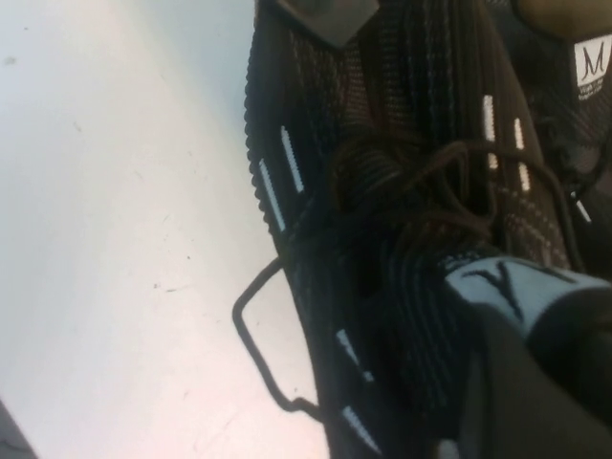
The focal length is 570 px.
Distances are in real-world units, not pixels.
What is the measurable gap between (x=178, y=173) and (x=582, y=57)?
0.292 metres

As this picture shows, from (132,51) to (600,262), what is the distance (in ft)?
1.288

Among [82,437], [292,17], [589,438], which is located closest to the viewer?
[589,438]

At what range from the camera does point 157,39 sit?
476mm

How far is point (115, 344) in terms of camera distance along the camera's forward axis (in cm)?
40.5

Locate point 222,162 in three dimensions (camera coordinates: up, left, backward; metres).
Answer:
(0.058, 0.059, -0.451)

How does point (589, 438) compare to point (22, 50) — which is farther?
point (22, 50)

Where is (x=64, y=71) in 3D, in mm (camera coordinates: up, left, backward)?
(130, 184, -459)

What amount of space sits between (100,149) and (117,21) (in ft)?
0.375

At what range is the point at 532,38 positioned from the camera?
0.408m

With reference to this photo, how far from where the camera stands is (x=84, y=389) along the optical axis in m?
0.395

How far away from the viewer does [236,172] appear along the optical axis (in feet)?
1.477

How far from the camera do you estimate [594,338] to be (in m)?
0.101

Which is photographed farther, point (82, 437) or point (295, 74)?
point (82, 437)

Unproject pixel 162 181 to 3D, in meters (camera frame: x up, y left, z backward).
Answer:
(0.042, 0.104, -0.442)

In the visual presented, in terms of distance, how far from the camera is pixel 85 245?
0.422 meters

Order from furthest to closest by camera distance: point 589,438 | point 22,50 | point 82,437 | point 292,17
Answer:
point 22,50 → point 82,437 → point 292,17 → point 589,438

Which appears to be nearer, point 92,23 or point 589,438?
point 589,438

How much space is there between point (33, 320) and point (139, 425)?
104 mm

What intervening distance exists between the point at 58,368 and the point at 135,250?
0.096 metres

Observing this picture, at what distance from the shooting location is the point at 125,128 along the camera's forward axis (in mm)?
451

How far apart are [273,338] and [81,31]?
29.3 cm

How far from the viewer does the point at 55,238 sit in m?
0.421
